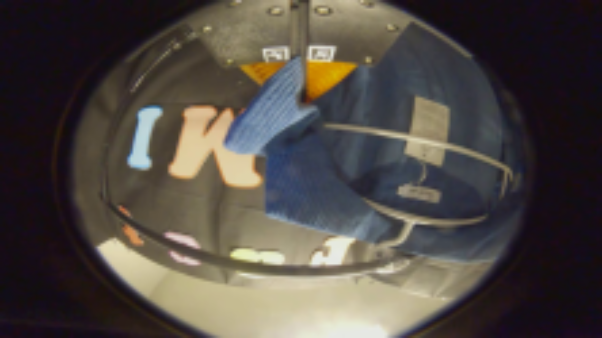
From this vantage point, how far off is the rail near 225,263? approx. 4.2 in
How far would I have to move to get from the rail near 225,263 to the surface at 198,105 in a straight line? approx. 21.7 in
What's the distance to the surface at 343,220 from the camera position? approx. 5.0 in
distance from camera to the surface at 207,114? approx. 16.2 in
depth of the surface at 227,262 approx. 4.2 in
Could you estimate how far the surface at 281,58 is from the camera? approx. 2.5 in
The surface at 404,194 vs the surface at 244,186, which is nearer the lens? the surface at 404,194
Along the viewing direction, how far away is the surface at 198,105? approx. 15.8 in
